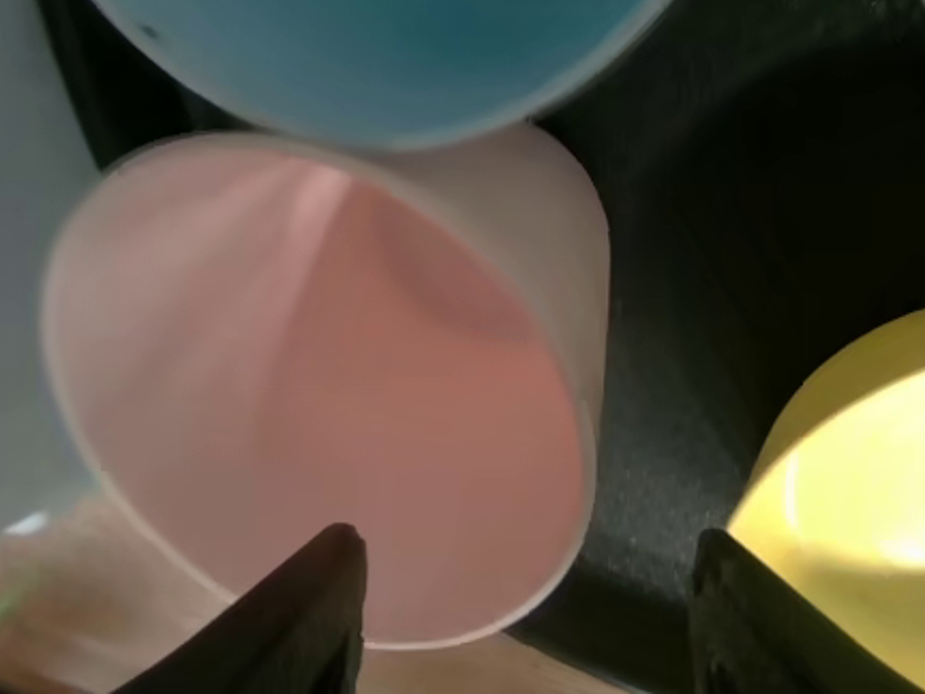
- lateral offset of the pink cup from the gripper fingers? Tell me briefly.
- Roughly 2.1 cm left for the pink cup.
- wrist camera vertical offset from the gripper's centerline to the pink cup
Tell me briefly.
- Looks like 0.4 cm up.
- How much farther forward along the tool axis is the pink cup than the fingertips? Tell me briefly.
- Roughly 7.4 cm.
